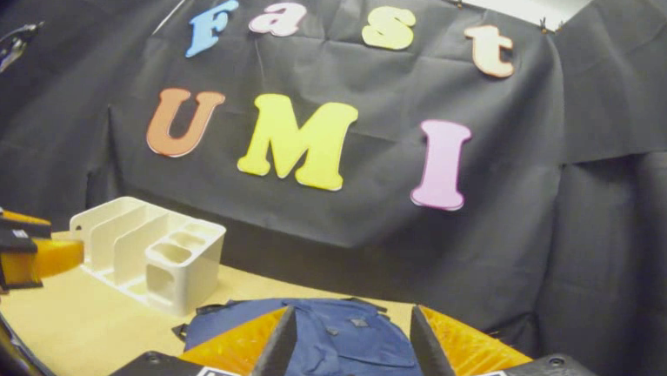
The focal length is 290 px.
<question>If I'm looking through this camera, how far away is the bookshelf at (150, 247)? Use centimeters.</question>
<answer>48.9</answer>
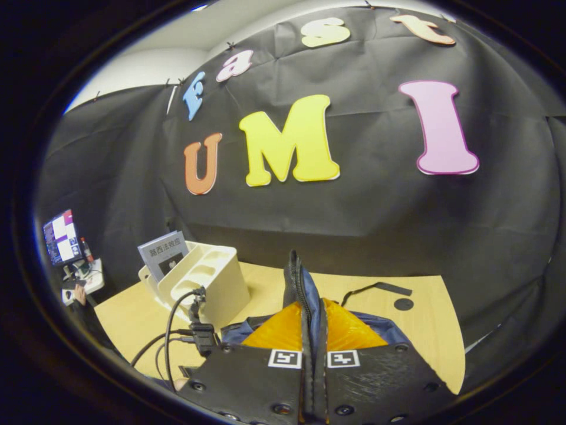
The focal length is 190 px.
<question>If I'm looking through this camera, how far away is the tabletop at (427, 330)? Use centimeters.</question>
<answer>26.0</answer>
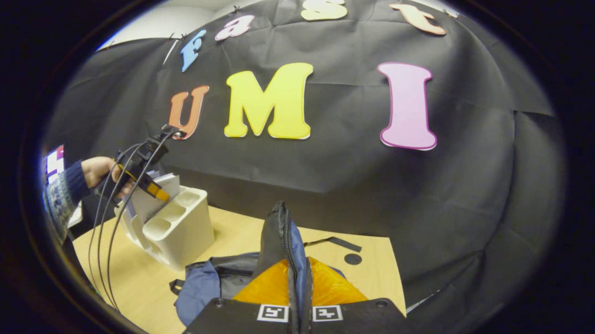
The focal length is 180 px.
<question>If I'm looking through this camera, how far away is the black strap at (334, 241)? Use centimeters.</question>
<answer>55.1</answer>
